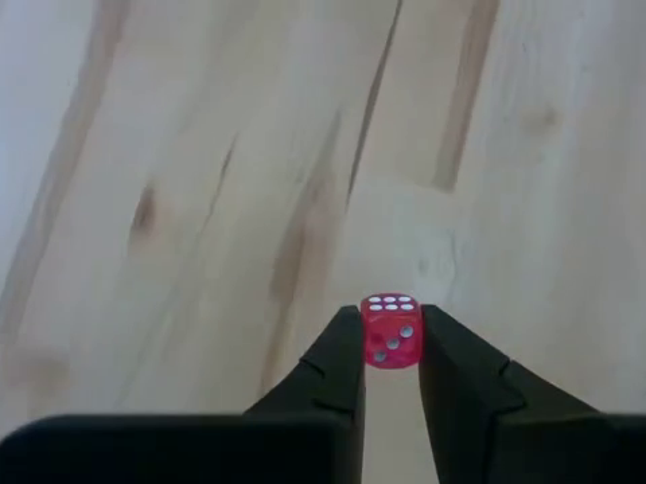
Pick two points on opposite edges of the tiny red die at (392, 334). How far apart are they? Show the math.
True size ≈ 1.7 cm
Edge pixels: (392, 293), (392, 369)
Size in pixels = 369 − 293 = 76 px
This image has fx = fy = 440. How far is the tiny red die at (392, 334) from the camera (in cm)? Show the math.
Depth = focal length × true size ÷ size in pixels = 440 × 1.7 ÷ 76 = 9.8 cm
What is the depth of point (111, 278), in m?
0.18
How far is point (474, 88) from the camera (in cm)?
19.7
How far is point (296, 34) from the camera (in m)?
0.20
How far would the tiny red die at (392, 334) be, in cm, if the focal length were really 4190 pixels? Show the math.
Depth = focal length × true size ÷ size in pixels = 4190 × 1.7 ÷ 76 = 93.7 cm
